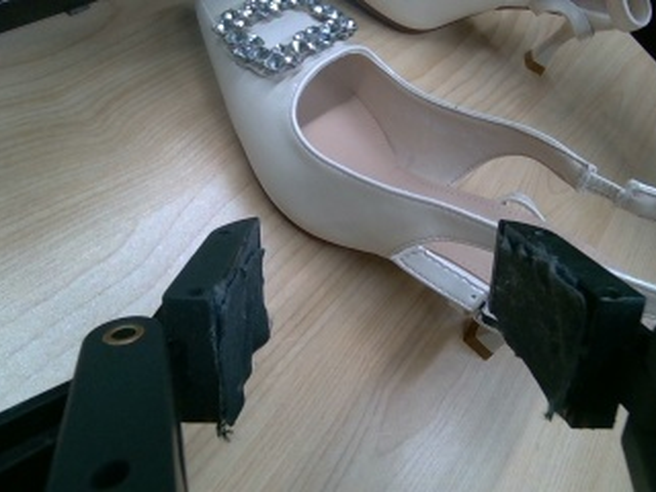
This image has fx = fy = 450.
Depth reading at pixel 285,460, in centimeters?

~16.2 centimeters

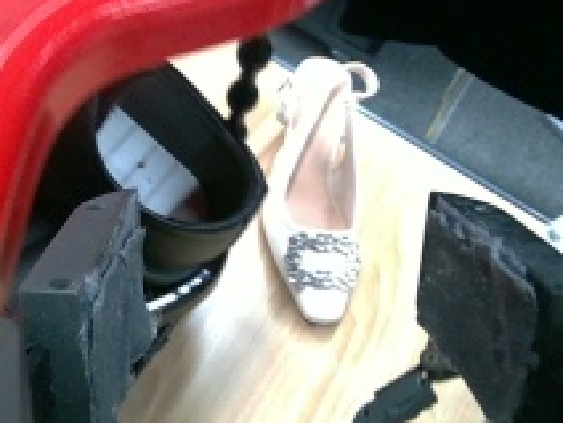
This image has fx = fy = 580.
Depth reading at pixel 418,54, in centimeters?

~167.5 centimeters

